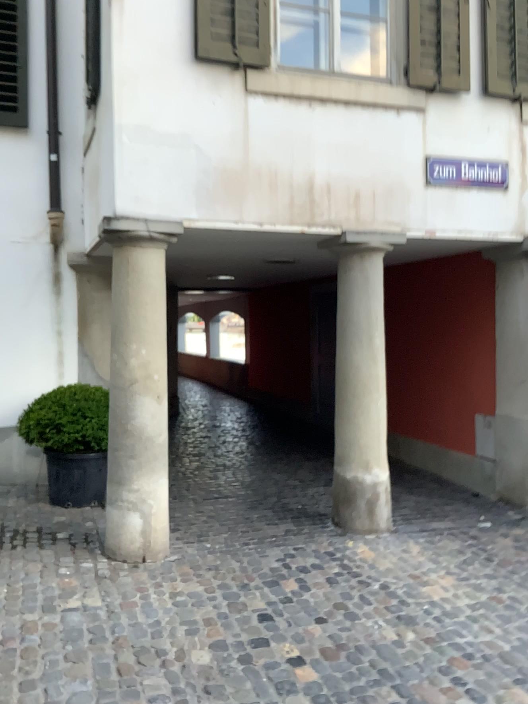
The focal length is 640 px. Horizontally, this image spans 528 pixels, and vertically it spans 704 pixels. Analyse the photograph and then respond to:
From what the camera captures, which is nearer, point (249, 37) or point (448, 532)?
point (249, 37)

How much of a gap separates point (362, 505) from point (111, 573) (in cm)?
185

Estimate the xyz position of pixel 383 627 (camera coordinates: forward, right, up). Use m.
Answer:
(3.27, 0.60, -1.38)

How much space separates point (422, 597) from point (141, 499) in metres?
1.80

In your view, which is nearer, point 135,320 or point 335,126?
point 135,320

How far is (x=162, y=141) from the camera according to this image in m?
4.15

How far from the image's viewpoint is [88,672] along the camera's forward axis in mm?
2823

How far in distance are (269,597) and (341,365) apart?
1804 millimetres

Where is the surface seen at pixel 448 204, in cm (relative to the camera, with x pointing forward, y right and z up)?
(490, 142, 113)

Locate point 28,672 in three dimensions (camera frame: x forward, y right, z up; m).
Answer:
(2.82, -1.02, -1.39)

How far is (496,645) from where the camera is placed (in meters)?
3.11

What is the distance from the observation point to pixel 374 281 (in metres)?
4.72

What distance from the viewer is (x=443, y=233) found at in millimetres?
4860

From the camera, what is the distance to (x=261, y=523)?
481 cm

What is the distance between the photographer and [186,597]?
3.59m

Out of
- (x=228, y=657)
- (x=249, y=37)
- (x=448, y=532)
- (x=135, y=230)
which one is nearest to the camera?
(x=228, y=657)

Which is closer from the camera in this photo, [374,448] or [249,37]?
[249,37]

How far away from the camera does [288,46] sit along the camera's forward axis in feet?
14.9

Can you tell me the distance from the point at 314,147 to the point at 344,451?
222 cm

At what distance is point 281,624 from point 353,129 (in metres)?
3.33

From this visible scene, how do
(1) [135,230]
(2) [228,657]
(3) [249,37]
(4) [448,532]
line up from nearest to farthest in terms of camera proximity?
(2) [228,657]
(1) [135,230]
(3) [249,37]
(4) [448,532]

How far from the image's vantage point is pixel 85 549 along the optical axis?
4244 millimetres

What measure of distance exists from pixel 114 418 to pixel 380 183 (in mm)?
2533
